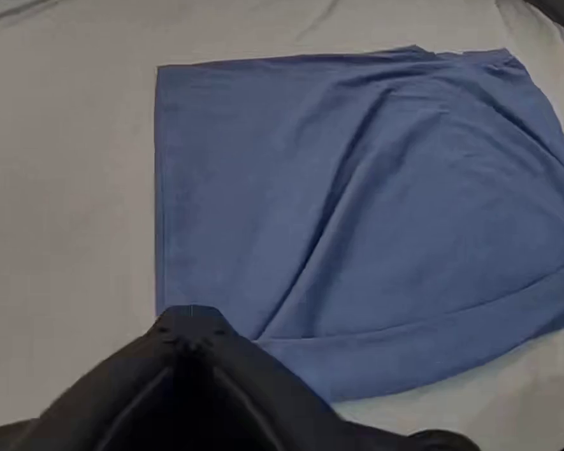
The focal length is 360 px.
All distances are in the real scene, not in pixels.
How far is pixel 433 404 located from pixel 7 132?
23.15 inches

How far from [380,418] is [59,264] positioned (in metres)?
0.315

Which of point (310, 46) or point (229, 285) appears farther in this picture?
point (310, 46)

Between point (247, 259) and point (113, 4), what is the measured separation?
27.20 inches

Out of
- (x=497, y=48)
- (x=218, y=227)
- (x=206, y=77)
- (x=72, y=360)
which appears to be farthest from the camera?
(x=497, y=48)

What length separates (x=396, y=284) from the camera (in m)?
0.327

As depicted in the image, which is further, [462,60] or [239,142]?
[462,60]

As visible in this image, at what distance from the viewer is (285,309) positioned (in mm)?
300

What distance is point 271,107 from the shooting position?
0.454 metres

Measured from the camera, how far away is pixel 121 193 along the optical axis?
355mm

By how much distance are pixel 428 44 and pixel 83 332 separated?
2.334 feet

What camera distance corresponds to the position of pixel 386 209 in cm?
37.5

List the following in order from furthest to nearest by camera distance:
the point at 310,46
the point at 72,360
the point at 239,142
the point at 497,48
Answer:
the point at 497,48 > the point at 310,46 > the point at 239,142 > the point at 72,360

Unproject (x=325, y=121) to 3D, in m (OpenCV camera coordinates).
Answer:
(0.058, -0.127, 0.445)

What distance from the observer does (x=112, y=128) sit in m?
0.408

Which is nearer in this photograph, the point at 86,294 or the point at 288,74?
the point at 86,294

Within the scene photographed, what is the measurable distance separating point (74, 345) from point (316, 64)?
0.494m

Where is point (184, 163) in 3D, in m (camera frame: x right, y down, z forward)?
(-0.107, -0.068, 0.387)

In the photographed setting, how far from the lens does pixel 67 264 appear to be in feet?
0.995

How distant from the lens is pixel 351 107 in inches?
18.38

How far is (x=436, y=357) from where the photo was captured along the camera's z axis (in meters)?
0.290

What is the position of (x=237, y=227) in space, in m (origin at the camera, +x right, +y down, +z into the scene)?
(-0.042, 0.002, 0.347)

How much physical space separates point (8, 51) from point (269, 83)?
53.5cm
